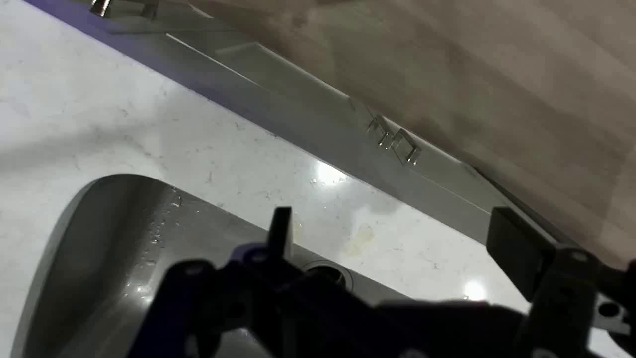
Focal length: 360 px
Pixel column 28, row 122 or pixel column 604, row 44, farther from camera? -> Pixel column 604, row 44
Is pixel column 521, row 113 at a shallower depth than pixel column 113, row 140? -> No
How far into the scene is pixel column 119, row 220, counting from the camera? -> 55.8 centimeters
